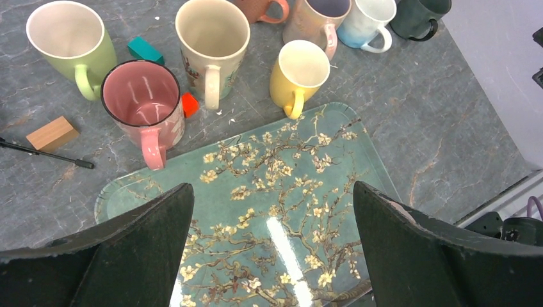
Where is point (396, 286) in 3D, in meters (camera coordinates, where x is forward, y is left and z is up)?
(0.096, -0.042, -0.046)

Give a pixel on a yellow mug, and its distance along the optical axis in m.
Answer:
(299,67), 0.455 m

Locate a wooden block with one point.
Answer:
(52, 133)

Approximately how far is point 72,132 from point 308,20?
1.275 feet

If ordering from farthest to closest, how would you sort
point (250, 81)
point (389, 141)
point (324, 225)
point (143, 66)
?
point (389, 141) > point (250, 81) > point (324, 225) > point (143, 66)

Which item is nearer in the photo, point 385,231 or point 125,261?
point 125,261

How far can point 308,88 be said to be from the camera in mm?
401

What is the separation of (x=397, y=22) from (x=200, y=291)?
643mm

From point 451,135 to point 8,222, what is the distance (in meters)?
0.762

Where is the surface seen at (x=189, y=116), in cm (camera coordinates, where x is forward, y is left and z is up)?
(44.9, 14.0, 6.1)

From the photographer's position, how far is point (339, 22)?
1.455ft

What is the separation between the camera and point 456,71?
2.092 ft

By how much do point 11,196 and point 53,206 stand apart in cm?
5.0

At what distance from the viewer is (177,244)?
12.3 centimetres

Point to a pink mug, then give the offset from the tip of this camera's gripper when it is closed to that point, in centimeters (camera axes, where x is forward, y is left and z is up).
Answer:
(144, 102), offset (26.8, 19.7, 9.7)

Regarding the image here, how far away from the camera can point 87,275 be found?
0.214 ft

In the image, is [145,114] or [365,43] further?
[365,43]

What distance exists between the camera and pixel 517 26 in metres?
0.573

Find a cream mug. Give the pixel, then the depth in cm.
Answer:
[212,35], 41.3 cm

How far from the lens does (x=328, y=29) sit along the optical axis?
1.440 ft

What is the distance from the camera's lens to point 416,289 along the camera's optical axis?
0.082 meters

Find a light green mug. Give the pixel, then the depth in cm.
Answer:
(67,38), 35.6 cm
